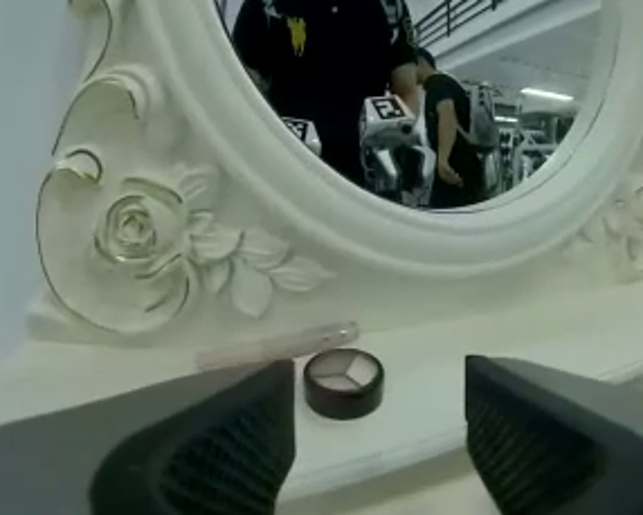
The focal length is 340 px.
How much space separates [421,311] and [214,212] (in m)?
0.186

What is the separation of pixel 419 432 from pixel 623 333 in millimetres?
215

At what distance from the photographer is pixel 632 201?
0.919 ft

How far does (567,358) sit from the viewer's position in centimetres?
21.6

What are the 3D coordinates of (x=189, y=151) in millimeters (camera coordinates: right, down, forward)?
(-91, -69, 220)

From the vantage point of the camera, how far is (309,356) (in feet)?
0.840

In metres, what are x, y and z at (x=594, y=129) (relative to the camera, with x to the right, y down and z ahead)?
(0.287, -0.128, 0.270)

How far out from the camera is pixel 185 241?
0.777 ft

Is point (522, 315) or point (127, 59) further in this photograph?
point (522, 315)

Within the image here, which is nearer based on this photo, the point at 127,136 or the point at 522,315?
the point at 127,136

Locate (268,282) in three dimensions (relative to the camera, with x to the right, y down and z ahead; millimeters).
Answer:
(-40, 19, 259)

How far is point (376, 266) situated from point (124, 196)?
0.596 ft

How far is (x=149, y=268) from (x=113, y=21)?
6.72 inches

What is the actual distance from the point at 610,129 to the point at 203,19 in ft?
1.271

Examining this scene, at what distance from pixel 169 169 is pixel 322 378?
16.8 centimetres

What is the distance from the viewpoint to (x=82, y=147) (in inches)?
8.29

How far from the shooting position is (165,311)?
0.250 meters

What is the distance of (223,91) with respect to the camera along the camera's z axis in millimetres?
201

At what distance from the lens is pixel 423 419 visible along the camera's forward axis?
0.187m

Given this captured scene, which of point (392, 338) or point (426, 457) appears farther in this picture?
point (392, 338)

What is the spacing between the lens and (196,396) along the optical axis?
0.075 m
